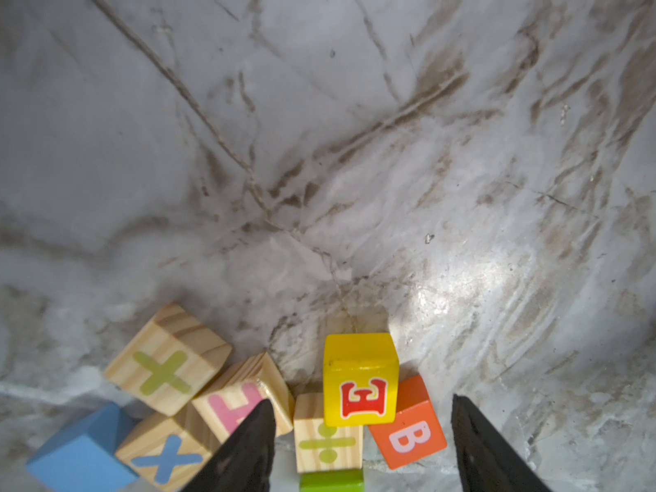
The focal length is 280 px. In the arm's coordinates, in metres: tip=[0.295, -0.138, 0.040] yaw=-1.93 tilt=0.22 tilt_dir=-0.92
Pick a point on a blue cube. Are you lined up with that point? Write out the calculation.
Blue cube: pixel (80, 451)
Where the gripper would land: (363, 388)
Error right in the picture: about -0.110 m
Error up in the picture: about -0.022 m
Picture right, in the arm's axes = (cos(yaw), sin(yaw)) = (cos(-1.93), sin(-1.93)) = (-0.352, -0.936)
Picture up, in the arm's axes = (-sin(yaw), cos(yaw)) = (0.936, -0.352)
Move = error right * picture right + error up * picture up = -0.110 * (-0.352, -0.936) + (-0.022) * (0.936, -0.352) = (0.018, 0.111) m
Target = tip + move = (0.295, -0.138) + (0.018, 0.111) = (0.313, -0.027) m
Distance to move = sqrt(0.018^2 + 0.111^2) = 0.112 m
Lined up (within 0.02 m)? 0.112 >= 0.02, so no
